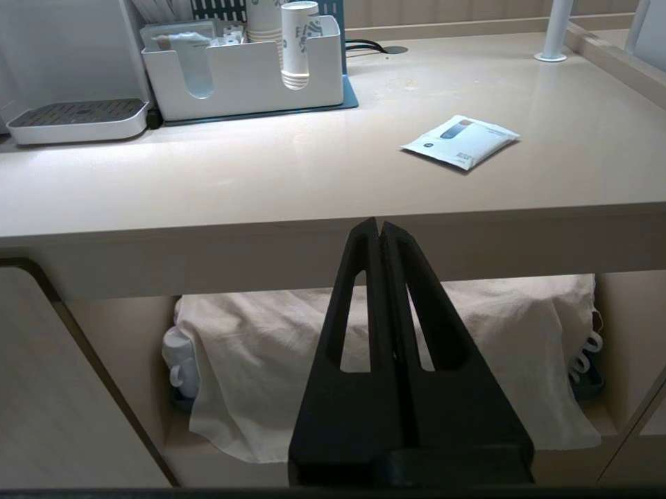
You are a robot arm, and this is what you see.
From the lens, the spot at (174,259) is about 0.491 meters away.
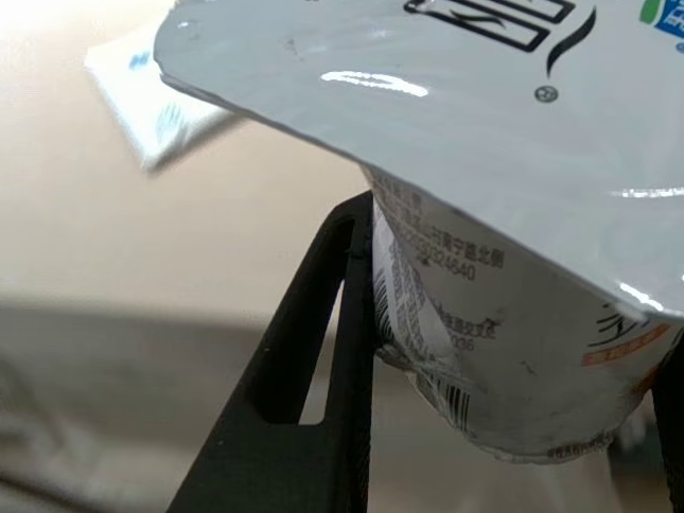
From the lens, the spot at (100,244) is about 0.332 meters away.
